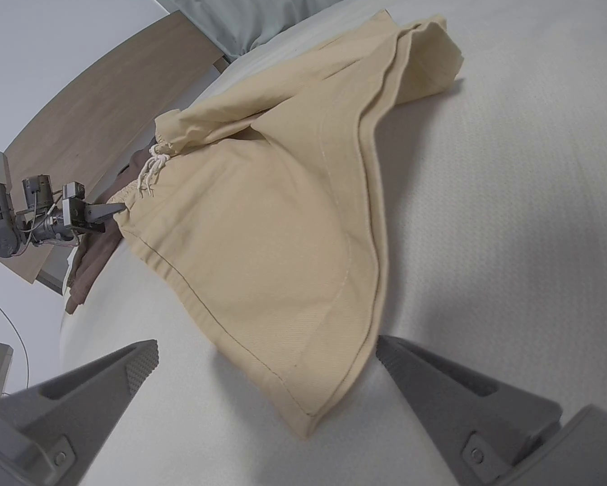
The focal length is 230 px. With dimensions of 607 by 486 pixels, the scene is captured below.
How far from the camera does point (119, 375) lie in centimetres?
5.7

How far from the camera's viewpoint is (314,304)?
9.9 centimetres

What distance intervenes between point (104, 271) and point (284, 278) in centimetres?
38.9

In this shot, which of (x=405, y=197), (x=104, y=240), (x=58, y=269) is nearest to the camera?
(x=405, y=197)

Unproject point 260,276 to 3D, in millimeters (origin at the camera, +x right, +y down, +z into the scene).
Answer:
(-22, 18, 123)

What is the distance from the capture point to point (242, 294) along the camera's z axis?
0.123 meters

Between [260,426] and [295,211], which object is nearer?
[260,426]

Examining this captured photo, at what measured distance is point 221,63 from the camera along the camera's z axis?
1.078 m

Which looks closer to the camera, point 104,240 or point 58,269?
point 104,240

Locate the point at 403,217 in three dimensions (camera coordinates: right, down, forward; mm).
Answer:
(43, -10, 97)

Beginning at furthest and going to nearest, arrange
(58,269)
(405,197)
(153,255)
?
(58,269)
(153,255)
(405,197)

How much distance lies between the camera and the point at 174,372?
0.386 feet

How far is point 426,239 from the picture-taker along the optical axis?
8.8cm

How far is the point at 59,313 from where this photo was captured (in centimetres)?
57.8

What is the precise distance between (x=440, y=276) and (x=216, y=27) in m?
1.553

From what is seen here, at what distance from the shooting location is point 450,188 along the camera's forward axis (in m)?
0.091

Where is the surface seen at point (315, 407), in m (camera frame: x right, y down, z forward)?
(0.006, 0.059, 0.075)

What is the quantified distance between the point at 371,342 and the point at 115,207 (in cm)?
41.5

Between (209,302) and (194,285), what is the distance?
2.6cm

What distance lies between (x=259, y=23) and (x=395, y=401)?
143.3cm

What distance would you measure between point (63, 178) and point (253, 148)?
0.937 metres

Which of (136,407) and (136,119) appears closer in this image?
(136,407)

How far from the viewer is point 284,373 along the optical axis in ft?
0.289
